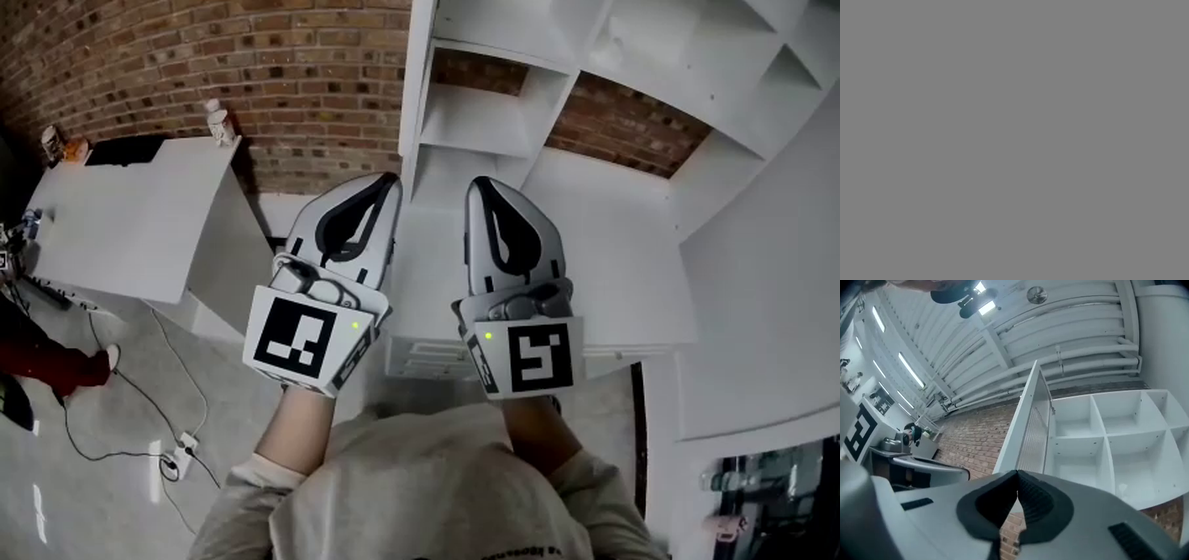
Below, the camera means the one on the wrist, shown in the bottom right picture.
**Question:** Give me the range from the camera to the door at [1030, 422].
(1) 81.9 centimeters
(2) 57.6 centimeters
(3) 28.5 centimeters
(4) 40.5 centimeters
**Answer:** 3

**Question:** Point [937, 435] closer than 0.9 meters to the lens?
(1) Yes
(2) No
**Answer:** 2

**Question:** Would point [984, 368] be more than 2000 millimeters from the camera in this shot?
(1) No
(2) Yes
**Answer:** 1

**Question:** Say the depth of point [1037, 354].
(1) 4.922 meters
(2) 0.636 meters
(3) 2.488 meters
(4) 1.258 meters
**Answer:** 4

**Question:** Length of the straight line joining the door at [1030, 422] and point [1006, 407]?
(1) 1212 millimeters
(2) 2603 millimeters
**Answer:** 1

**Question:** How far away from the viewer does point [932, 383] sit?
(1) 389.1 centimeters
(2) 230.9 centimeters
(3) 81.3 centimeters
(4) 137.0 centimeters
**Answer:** 2

